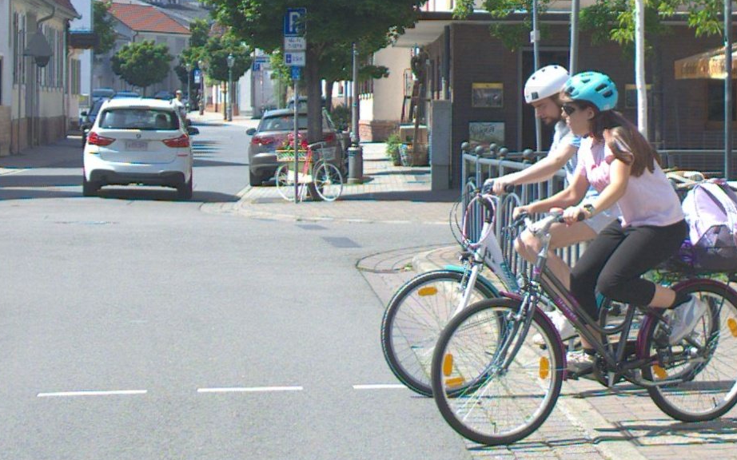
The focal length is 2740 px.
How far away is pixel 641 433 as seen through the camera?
1149 cm

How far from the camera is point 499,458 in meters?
10.9

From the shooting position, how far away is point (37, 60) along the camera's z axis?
71.2 metres

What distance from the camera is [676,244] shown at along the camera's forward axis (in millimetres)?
11325

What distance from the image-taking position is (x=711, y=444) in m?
11.0

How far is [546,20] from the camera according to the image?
4042 cm

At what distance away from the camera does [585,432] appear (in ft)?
37.3

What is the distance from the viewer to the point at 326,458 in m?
10.9

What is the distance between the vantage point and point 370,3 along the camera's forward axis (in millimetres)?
43329
